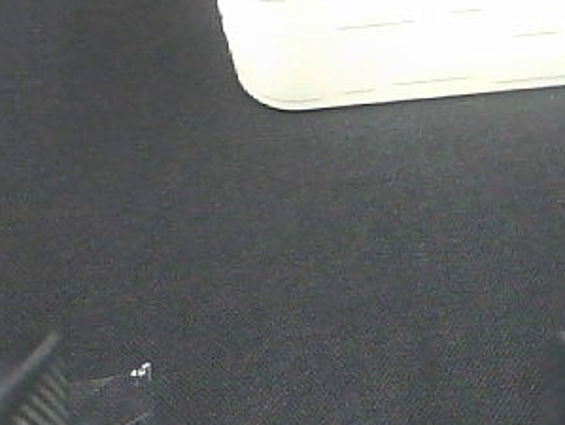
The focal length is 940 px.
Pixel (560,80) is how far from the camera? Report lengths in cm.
45.4cm, roughly.
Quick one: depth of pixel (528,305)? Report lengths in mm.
Somewhere near 394mm.
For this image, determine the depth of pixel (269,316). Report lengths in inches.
15.7in.
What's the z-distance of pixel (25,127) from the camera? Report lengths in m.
0.466m or so.
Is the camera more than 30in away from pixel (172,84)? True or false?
false
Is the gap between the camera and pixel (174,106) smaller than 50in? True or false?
true
